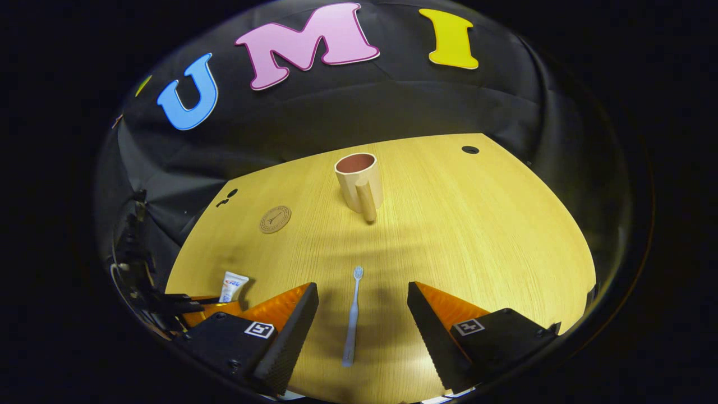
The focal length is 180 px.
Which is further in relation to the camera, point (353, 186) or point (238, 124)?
point (238, 124)

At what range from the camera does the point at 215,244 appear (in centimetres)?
38.9

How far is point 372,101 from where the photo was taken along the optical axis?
0.44 metres

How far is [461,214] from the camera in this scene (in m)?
0.30

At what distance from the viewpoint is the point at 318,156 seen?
617mm

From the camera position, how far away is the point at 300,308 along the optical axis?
10.1cm

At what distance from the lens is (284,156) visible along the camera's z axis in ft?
2.02

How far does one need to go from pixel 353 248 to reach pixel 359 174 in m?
0.14

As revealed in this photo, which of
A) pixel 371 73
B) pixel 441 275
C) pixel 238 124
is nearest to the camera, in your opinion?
pixel 441 275

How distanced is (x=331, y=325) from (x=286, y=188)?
1.425 feet

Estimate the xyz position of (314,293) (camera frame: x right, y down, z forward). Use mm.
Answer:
(-39, 85, 137)

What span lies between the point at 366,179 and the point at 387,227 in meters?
0.11

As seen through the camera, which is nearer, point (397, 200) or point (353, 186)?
point (353, 186)

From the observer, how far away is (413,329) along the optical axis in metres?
0.18

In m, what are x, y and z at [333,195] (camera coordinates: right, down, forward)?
(-0.062, -0.030, 0.427)

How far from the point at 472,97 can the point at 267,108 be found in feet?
2.15

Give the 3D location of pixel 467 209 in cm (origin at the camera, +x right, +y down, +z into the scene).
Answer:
(20.8, 0.5, 30.2)

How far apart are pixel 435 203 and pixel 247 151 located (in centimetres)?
66.2

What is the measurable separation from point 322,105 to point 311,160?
232 millimetres

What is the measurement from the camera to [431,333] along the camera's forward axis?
0.08 metres

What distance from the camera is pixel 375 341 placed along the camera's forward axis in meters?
0.17

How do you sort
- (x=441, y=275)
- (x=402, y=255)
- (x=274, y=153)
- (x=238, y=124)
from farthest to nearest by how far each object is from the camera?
(x=274, y=153), (x=238, y=124), (x=402, y=255), (x=441, y=275)
